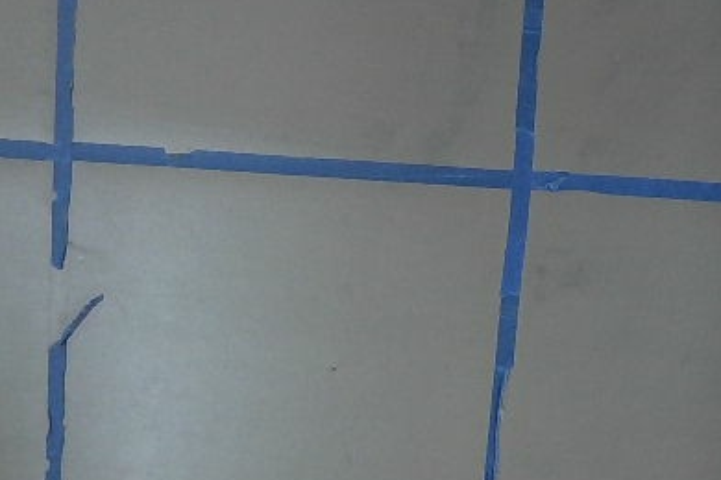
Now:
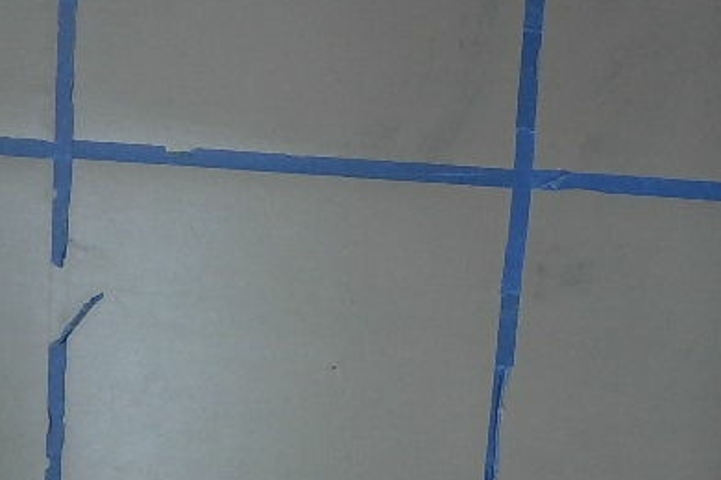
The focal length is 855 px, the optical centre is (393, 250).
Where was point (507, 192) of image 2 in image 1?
[506, 194]
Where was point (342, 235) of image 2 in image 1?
[342, 237]
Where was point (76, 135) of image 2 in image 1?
[76, 137]
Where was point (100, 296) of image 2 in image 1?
[100, 298]
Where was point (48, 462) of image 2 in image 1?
[49, 464]
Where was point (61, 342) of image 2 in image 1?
[61, 344]
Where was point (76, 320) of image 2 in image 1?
[76, 322]
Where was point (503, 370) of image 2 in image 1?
[503, 371]
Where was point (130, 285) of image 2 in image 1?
[129, 287]
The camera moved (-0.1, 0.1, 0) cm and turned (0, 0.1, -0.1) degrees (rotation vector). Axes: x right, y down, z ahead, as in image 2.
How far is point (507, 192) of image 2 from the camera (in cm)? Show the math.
In image 1: (506, 194)
Lens distortion: small
Without the rotation = (506, 194) rotated by (0, -0.1, 0.1) degrees = (505, 194)
Parallax in x = 505 − 507 = -2 px, too small to triangulate
Estimated depth ≈ 45.5 cm
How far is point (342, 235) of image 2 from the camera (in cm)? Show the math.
In image 1: (342, 237)
Lens distortion: small
Without the rotation = (342, 237) rotated by (0, -0.1, 0.1) degrees = (341, 237)
Parallax in y = 237 − 235 = 2 px, too small to triangulate
Estimated depth ≈ 46.0 cm
